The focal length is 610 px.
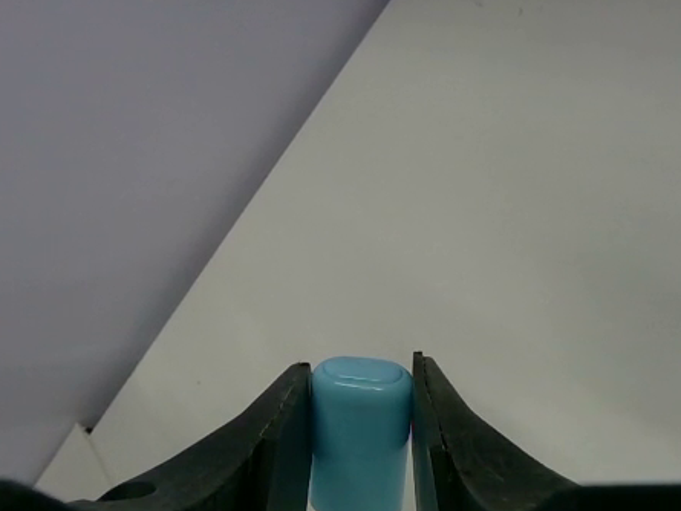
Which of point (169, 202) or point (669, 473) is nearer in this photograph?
point (669, 473)

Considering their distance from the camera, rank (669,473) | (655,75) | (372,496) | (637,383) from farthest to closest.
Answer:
(655,75) → (637,383) → (669,473) → (372,496)

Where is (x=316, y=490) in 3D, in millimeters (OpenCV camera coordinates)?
(-6, 57, 144)

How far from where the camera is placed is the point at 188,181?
63.8 cm

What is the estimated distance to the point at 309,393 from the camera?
13.2 centimetres

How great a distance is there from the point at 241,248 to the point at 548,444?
0.38 meters

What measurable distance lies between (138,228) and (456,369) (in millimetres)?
381

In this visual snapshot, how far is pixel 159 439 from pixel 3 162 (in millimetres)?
275

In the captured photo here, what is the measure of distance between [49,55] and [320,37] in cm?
26.7

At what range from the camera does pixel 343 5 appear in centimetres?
66.8

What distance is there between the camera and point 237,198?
2.214 ft

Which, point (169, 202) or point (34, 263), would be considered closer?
point (34, 263)

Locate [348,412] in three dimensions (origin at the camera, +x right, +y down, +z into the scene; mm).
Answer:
(2, 36, 135)

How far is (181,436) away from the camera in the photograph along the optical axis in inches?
20.88

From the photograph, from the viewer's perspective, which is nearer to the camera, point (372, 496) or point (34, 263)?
point (372, 496)

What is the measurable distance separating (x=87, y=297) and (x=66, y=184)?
116 mm

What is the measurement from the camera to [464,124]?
0.49 m

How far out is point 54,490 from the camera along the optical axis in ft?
2.04

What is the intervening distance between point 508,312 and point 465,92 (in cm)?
21.7

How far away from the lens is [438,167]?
0.49 m

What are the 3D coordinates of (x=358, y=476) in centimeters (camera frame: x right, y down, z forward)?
(0.4, 5.3, 14.1)

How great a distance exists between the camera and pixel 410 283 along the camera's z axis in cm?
44.6

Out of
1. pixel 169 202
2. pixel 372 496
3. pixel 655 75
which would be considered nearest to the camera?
pixel 372 496
